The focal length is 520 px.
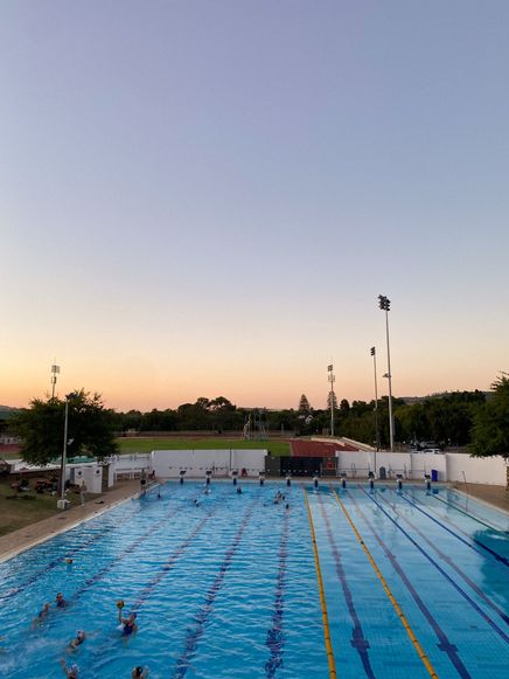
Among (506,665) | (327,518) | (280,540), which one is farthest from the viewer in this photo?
(327,518)

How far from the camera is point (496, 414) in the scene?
1352 inches

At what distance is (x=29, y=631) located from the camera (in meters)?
14.2

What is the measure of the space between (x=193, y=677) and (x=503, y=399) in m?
28.8

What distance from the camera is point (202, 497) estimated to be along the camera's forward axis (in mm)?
37959

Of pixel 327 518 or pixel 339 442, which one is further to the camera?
pixel 339 442

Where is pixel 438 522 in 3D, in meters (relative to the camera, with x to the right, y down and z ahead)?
(10.19, 10.19, 28.94)

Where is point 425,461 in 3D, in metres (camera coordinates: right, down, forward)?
(14.94, 10.65, 45.65)

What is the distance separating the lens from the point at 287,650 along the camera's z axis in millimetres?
13290

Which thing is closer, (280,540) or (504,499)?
(280,540)

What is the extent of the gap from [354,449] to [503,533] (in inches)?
1462

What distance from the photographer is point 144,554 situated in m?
22.3

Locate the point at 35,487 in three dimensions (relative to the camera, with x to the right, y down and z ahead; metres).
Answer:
(-13.91, 9.45, 32.90)

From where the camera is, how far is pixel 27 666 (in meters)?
12.2

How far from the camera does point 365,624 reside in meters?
14.6

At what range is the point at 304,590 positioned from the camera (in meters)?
17.7

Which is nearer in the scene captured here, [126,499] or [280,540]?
[280,540]

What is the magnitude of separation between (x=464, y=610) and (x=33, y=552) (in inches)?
641

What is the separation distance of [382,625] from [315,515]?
16384 mm

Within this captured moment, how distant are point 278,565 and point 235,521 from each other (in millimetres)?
9034

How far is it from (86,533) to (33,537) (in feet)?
9.30

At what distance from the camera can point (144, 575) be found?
19389mm

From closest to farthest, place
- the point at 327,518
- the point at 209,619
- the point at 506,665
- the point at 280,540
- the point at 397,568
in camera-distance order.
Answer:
the point at 506,665
the point at 209,619
the point at 397,568
the point at 280,540
the point at 327,518
